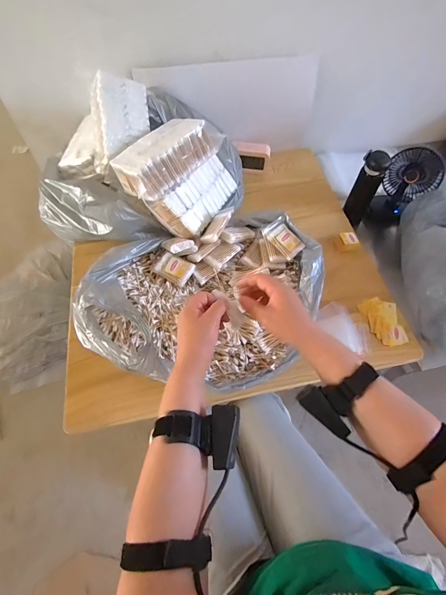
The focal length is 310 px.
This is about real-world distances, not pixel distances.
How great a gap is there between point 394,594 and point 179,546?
207mm

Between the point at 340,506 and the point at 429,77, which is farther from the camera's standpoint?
the point at 429,77

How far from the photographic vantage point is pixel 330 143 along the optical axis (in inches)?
67.63

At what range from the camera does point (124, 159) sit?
62.5 cm

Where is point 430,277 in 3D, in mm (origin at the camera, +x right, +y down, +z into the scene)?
(467, -44, 691)

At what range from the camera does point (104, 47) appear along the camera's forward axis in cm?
79.3

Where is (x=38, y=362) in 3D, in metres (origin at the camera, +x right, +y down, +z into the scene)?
(-0.674, 0.238, 1.125)

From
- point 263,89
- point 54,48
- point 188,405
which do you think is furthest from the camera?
point 263,89

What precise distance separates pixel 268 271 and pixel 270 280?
0.231 m

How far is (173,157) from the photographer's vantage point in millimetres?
623

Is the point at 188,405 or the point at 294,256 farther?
the point at 294,256

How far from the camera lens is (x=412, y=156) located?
2.758ft

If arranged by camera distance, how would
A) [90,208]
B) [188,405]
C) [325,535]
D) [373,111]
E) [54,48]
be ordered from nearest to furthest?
[188,405] → [325,535] → [90,208] → [54,48] → [373,111]

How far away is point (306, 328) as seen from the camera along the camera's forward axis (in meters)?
0.413

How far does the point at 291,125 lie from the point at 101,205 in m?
0.660

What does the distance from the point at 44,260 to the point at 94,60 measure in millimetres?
711

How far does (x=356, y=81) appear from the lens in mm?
1426

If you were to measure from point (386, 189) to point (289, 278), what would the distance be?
513 millimetres

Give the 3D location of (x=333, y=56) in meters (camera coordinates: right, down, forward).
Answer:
(0.510, -1.111, 1.417)

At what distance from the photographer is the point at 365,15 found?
1.211m

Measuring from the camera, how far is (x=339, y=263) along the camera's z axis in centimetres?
81.6

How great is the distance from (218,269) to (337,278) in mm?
344

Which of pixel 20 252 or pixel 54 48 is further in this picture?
pixel 20 252
